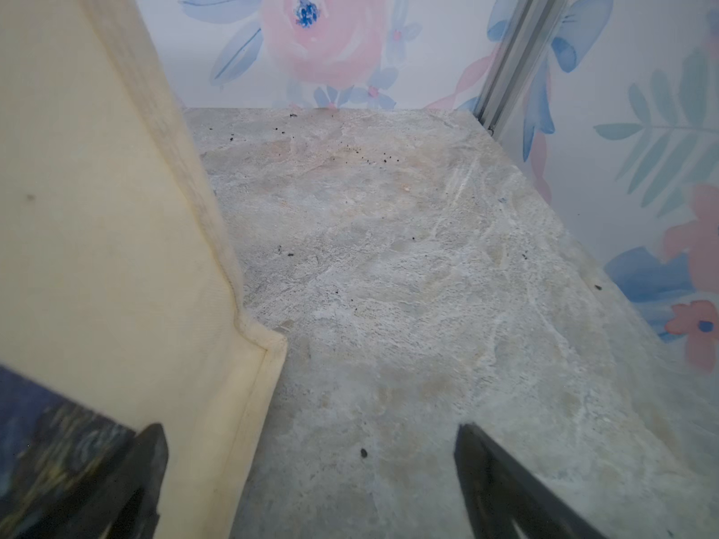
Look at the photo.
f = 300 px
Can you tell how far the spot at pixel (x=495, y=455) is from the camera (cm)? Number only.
8.2
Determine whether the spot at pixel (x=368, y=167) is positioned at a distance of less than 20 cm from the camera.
Nope
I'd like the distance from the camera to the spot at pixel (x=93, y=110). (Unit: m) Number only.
0.063
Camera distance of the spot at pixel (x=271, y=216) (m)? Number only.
0.249
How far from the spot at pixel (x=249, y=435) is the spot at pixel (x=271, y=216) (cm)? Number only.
16.1
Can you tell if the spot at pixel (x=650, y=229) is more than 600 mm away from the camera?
Nope
